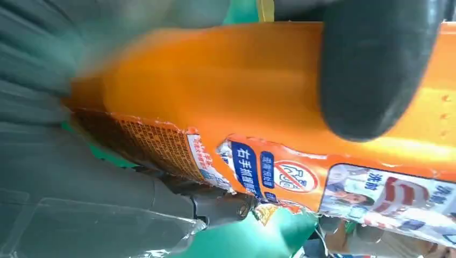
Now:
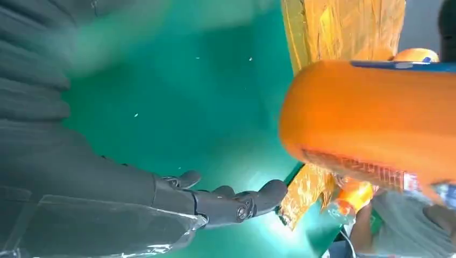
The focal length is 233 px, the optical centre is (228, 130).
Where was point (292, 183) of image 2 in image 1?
hidden
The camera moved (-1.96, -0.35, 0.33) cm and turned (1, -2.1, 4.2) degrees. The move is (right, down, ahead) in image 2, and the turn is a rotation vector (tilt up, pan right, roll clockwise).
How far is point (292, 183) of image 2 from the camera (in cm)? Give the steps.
Match in image 1: hidden, so can't triangulate
Estimated depth ≈ 37.7 cm
